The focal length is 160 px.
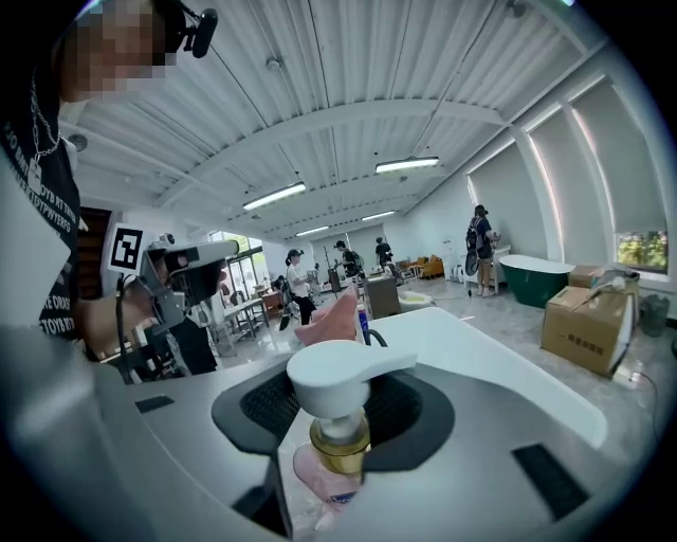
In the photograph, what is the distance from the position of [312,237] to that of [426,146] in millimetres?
3977

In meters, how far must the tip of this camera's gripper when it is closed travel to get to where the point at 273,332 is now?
3.73

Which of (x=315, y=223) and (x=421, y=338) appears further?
(x=315, y=223)

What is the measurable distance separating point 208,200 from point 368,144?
3.02 metres

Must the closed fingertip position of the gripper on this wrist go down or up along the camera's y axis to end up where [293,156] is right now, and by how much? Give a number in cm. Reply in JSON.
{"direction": "up", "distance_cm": 182.0}

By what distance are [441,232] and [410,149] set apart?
9.273 ft

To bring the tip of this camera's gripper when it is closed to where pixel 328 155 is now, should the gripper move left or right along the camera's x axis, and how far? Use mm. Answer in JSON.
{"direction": "left", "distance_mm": 148}

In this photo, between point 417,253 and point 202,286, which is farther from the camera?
point 417,253

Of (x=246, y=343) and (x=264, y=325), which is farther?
(x=264, y=325)

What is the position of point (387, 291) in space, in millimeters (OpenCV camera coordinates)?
(807, 324, 2507)

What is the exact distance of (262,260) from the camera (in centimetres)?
541.8

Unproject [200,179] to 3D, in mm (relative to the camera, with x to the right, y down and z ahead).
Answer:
(-1836, -1233, 1550)

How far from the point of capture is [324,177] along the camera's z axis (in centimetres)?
293.1

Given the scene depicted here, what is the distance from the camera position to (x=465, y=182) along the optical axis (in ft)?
9.51

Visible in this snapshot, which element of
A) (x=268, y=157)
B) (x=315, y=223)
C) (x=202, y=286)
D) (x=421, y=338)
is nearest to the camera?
(x=202, y=286)

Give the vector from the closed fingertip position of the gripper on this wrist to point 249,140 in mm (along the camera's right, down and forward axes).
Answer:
(-1052, -1622, 1323)

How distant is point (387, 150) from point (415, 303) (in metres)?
2.72

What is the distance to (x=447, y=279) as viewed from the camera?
4.16 m

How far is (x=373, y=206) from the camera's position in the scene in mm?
4800

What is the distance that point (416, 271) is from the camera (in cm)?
513.4

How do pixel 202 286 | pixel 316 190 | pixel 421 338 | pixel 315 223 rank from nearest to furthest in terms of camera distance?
pixel 202 286 → pixel 421 338 → pixel 316 190 → pixel 315 223

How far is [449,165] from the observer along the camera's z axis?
2.94m

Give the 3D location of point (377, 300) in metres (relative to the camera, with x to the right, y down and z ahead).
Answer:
(0.639, 0.464, 2.532)

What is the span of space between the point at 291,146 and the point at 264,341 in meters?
3.40

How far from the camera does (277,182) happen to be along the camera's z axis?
2.66 metres

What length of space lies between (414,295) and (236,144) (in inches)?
146.82

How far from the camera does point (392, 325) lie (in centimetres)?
140.1
